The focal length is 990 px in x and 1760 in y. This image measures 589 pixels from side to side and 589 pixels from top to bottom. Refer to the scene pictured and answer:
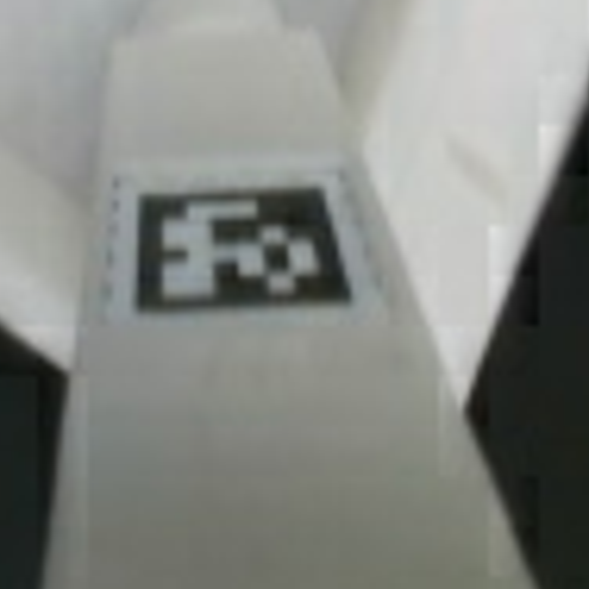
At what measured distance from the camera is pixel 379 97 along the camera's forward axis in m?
0.155

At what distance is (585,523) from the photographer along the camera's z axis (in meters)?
0.208

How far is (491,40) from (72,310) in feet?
0.227

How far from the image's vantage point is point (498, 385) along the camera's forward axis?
0.652 ft

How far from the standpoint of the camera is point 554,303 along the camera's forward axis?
196 mm

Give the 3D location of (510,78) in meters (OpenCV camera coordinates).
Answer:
(0.033, -0.019, 0.156)

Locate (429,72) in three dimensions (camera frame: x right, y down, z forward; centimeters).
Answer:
(2.1, -1.9, 15.4)

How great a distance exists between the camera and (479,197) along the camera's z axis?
15.9cm

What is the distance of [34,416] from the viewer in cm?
19.0

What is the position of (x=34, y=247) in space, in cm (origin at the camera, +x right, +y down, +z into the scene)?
(-4.2, -0.4, 15.8)

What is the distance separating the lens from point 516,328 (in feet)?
0.645

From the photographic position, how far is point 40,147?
176 mm

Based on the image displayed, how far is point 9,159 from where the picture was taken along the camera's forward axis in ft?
0.566
